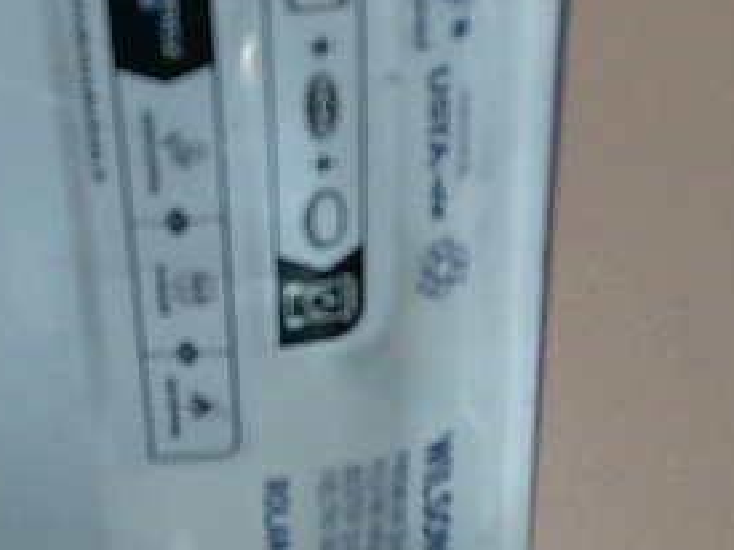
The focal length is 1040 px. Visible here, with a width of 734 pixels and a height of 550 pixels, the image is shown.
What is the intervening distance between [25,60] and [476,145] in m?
0.04

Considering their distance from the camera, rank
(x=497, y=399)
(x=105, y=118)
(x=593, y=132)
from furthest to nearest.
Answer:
(x=593, y=132)
(x=497, y=399)
(x=105, y=118)

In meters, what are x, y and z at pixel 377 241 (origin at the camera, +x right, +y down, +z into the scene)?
(0.001, -0.003, 0.083)

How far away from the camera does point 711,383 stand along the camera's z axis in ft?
0.79

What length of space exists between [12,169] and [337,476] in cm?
3.7

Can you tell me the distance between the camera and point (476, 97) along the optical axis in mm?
88

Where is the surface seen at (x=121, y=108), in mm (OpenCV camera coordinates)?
(-18, -12, 73)

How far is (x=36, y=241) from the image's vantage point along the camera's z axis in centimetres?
7.6

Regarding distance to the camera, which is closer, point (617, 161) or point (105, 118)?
point (105, 118)

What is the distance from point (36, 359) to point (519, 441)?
0.05 meters

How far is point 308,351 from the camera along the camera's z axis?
0.08 meters

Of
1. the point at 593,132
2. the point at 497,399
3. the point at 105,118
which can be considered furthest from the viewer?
the point at 593,132

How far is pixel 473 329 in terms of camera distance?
0.10 metres

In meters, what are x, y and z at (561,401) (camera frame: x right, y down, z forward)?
(0.042, 0.027, 0.232)

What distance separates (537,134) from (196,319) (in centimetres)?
4.4

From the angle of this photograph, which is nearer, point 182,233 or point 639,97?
point 182,233

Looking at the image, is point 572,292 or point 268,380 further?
point 572,292

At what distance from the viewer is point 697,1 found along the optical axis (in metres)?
0.23

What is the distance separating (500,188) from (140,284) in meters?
0.04

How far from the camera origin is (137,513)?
0.09 meters

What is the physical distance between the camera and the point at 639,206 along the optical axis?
23.0cm

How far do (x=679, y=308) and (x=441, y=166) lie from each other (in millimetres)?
164

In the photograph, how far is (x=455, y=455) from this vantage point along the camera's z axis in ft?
0.32
